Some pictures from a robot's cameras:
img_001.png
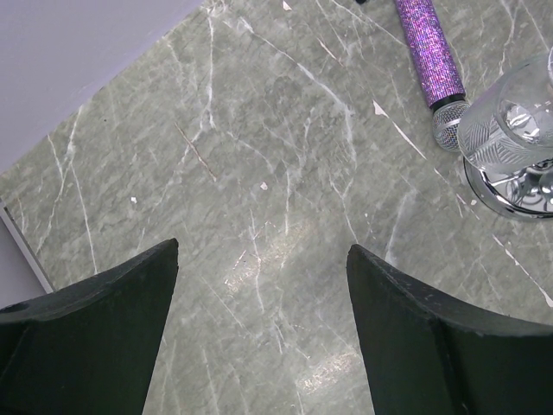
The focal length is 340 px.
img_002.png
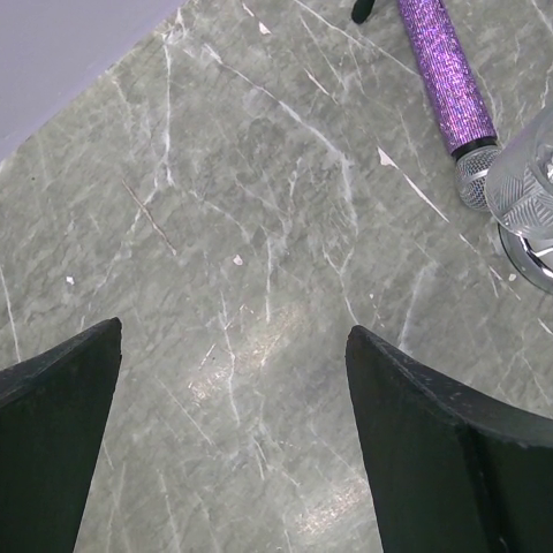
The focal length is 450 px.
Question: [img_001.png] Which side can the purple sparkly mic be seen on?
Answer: right

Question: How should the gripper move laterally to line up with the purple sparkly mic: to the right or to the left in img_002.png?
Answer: right

